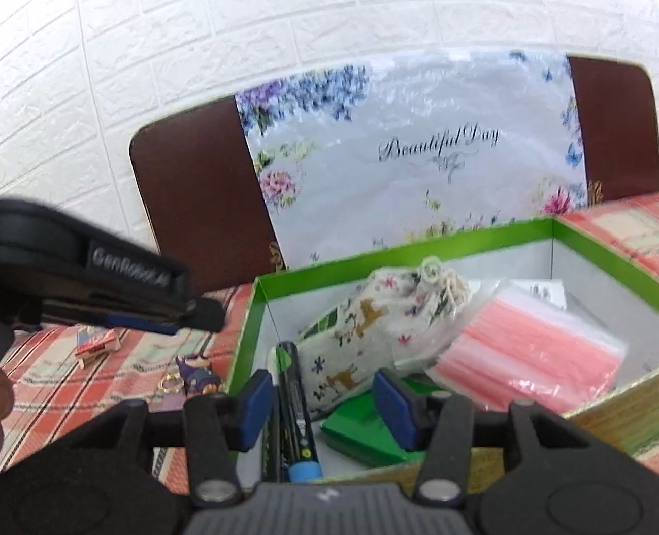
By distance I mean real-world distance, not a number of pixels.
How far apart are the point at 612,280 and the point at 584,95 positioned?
1.272 feet

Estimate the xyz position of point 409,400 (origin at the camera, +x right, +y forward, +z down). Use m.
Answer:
(0.023, 0.101, 0.037)

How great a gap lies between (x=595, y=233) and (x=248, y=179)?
1.488 feet

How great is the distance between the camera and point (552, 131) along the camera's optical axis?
457 millimetres

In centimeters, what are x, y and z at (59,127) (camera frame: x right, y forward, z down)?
(-41.1, 44.3, -22.2)

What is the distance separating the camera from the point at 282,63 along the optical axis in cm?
44.1

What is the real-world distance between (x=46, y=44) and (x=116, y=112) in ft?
0.660

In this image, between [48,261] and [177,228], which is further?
[177,228]

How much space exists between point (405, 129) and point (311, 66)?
0.485 ft

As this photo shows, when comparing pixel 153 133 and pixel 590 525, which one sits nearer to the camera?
pixel 590 525

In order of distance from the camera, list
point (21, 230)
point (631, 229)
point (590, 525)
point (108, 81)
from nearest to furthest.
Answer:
point (590, 525)
point (21, 230)
point (631, 229)
point (108, 81)

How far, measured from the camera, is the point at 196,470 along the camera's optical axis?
5.9 cm

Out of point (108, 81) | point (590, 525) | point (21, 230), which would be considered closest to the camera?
point (590, 525)

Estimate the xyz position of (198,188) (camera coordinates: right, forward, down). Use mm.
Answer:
(-172, 474, -107)

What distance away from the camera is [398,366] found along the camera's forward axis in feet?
0.686

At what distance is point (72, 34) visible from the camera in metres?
0.392

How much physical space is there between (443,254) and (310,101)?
0.261 meters

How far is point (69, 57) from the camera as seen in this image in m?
0.405

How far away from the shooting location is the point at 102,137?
17.96 inches

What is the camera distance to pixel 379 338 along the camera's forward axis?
216mm

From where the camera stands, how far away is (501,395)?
169 mm

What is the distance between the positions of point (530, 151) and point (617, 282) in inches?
12.13

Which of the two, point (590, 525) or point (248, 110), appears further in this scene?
point (248, 110)
